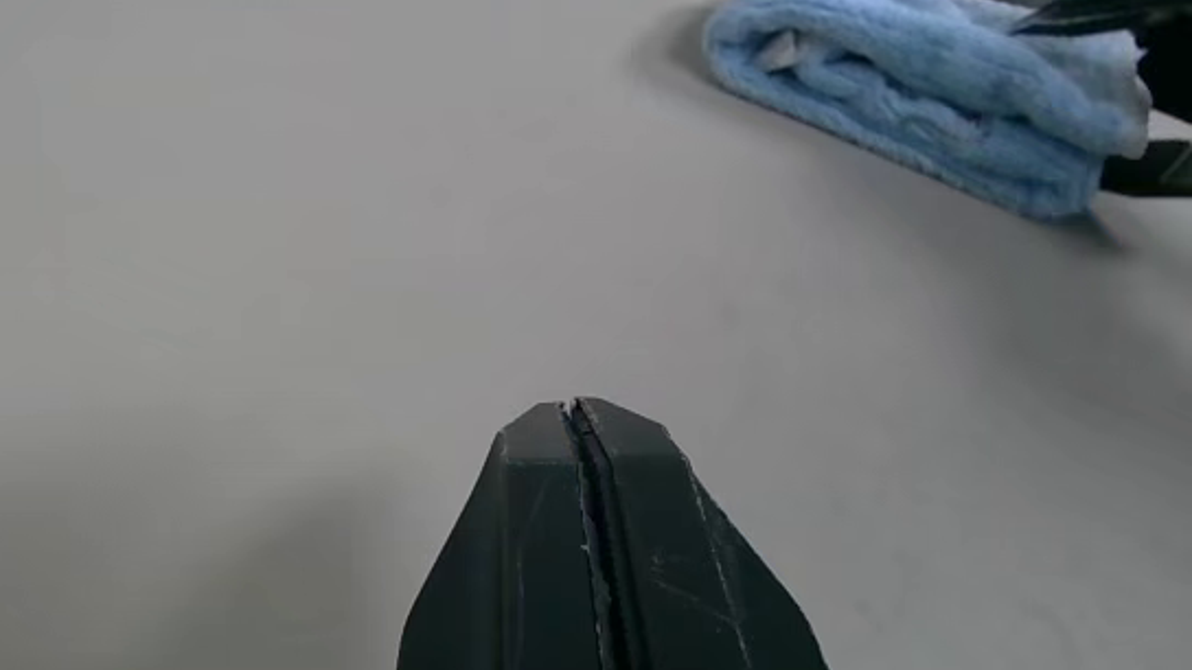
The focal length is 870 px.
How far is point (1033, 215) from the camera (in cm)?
34.4
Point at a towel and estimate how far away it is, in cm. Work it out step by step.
Position in the image: (927, 58)
Edge pixels: (717, 7), (1144, 145)
Span in the image = √((1144 − 717)² + (145 − 7)²) = 449 px
Physical span ≈ 16.6 cm
Depth = focal length × physical span ÷ span in the image = 870 × 16.6 ÷ 449 = 32.2 cm
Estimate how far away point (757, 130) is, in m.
0.353
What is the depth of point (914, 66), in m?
0.331
